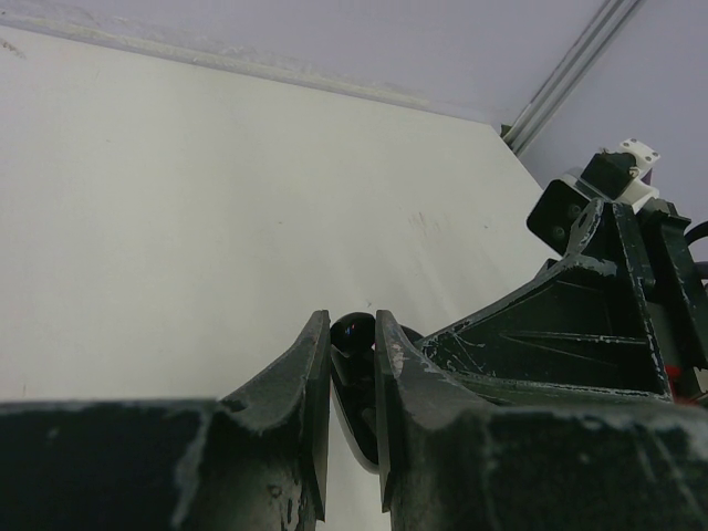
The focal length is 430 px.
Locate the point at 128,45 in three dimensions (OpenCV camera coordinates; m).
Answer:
(-0.247, -0.233, 0.454)

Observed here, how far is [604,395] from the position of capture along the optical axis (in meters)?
0.131

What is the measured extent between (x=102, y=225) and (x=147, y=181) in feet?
0.196

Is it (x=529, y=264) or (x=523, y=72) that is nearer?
(x=529, y=264)

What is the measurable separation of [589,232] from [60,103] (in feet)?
1.392

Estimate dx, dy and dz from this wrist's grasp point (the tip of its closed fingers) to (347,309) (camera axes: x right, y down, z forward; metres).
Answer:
(-0.008, 0.017, 0.205)

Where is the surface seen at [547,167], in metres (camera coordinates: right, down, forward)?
(0.317, -0.165, 0.730)

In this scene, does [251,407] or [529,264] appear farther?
[529,264]

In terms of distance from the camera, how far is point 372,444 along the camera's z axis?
0.148 metres

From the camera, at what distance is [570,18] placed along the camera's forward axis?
24.46 inches

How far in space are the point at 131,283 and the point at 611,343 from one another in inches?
11.12

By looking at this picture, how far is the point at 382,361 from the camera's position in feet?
0.327

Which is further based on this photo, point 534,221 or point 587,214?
point 534,221

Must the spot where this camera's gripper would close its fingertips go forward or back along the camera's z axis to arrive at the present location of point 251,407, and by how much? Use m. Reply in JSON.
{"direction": "back", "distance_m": 0.077}

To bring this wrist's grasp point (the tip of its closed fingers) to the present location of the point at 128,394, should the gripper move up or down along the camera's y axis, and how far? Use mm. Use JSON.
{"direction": "down", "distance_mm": 56}

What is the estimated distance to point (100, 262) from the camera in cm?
29.2

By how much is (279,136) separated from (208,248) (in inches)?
7.35

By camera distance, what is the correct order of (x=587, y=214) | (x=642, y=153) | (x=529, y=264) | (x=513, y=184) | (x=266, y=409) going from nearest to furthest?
(x=266, y=409)
(x=587, y=214)
(x=642, y=153)
(x=529, y=264)
(x=513, y=184)

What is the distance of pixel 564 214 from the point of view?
0.244 m

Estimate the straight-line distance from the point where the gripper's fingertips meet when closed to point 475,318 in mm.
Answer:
44

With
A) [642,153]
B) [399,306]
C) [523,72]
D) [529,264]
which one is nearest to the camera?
[642,153]

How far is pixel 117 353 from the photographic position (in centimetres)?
25.9

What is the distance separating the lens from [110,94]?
404 mm

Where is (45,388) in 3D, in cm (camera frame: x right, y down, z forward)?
(-17.2, 6.8, 23.2)

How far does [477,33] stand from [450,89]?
0.084 meters

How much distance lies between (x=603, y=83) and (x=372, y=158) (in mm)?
400

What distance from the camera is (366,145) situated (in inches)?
20.90
